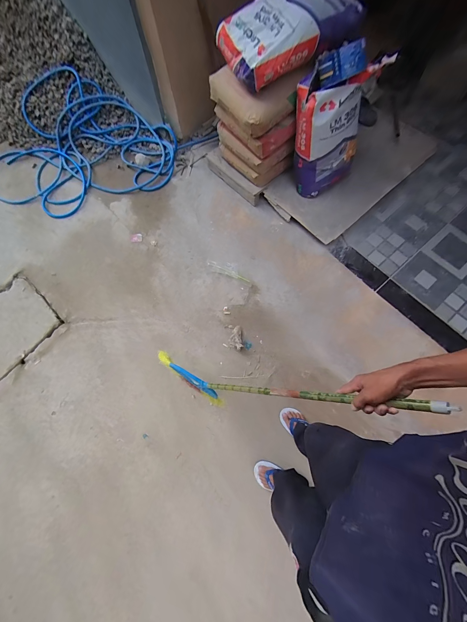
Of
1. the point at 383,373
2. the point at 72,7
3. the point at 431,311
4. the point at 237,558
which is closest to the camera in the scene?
the point at 383,373

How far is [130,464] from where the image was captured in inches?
47.51

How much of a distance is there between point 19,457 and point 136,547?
711 mm

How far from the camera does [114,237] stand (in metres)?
1.684

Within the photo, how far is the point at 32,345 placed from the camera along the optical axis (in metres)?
1.441

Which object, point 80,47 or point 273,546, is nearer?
point 273,546

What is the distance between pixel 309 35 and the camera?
1.052m

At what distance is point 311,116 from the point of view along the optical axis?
115.8cm

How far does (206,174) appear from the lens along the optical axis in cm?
172.2

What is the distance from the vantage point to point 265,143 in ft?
4.229

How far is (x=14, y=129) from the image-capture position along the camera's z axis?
1.973 m

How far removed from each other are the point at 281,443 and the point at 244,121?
1.525 m

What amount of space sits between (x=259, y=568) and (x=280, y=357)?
2.831 ft

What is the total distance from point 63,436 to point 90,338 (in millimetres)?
493

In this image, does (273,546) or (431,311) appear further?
(431,311)

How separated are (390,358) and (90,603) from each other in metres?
1.644

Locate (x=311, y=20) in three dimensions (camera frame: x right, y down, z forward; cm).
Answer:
(30.7, -115.1, 103.3)

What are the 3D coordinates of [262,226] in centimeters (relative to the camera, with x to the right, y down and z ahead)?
(17.3, -50.5, 155.5)

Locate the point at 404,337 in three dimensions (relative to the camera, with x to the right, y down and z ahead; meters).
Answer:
(0.830, 0.131, 1.267)

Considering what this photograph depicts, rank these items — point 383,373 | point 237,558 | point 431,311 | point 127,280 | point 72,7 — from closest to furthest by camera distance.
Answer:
1. point 383,373
2. point 237,558
3. point 431,311
4. point 127,280
5. point 72,7

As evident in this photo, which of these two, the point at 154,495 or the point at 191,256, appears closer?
the point at 154,495

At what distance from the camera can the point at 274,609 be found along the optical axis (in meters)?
1.007

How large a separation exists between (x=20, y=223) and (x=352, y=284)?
2076 mm
